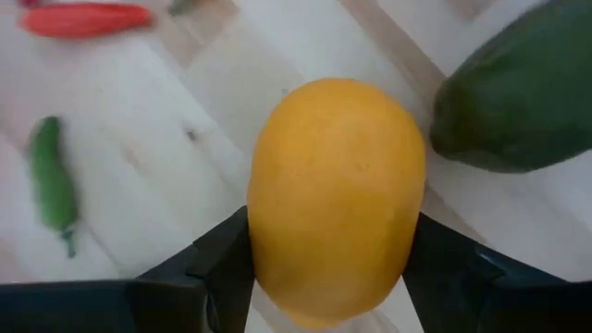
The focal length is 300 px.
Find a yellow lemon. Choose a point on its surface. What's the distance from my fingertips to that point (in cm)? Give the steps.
Where the fingertips would meet: pixel (326, 222), depth ≈ 11.0 cm
Yellow lemon: pixel (335, 200), depth ≈ 8.0 cm
Forward = object depth - fingertip depth = 8.0 - 11.0 = -3.0 cm
Right of the fingertips ≈ 0.0 cm
Down from the fingertips ≈ -1.1 cm
Straight-line distance = √(forward² + right² + down²) = √((-3.0)² + 0.0² + (-1.1)²) = 3.2 cm
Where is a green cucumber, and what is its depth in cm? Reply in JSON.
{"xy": [523, 92], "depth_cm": 8.7}
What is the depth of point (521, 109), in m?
0.087
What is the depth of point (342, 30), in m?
0.131
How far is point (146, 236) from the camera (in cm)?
15.2
